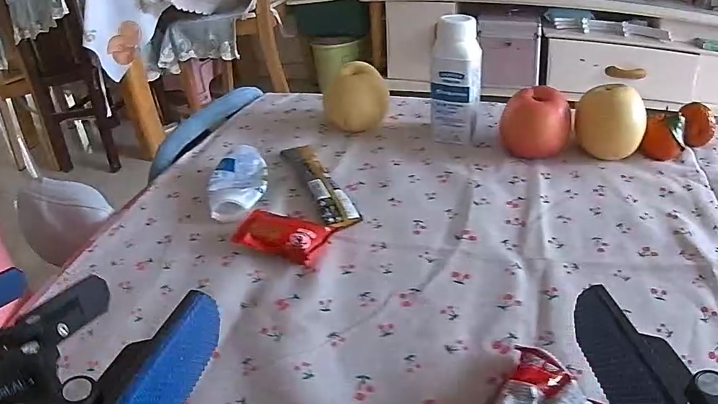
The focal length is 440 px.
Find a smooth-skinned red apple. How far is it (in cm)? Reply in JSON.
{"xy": [538, 118], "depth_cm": 41.6}
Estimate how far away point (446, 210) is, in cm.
38.4
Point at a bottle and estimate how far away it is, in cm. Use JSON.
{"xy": [454, 75], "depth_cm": 44.1}
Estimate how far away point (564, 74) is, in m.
1.389
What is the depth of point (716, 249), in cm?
30.2
